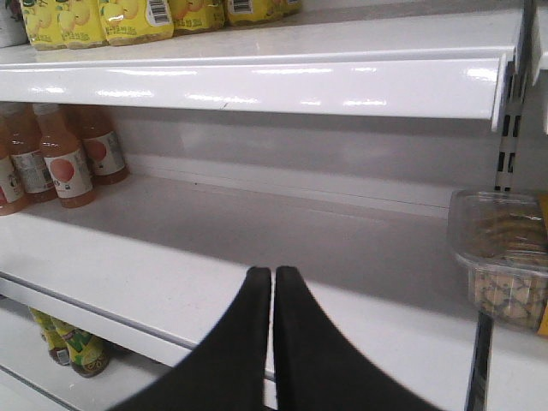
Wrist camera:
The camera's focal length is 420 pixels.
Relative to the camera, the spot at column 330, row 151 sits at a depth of 66.3 centimeters.
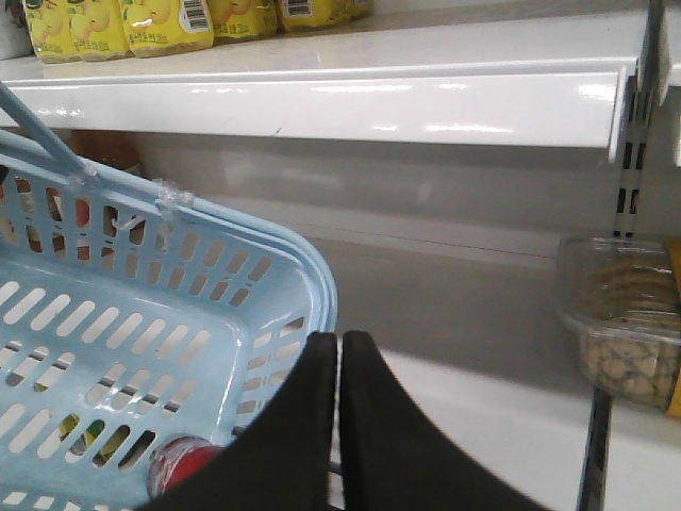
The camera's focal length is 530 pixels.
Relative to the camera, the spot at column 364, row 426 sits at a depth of 7.9 centimeters.
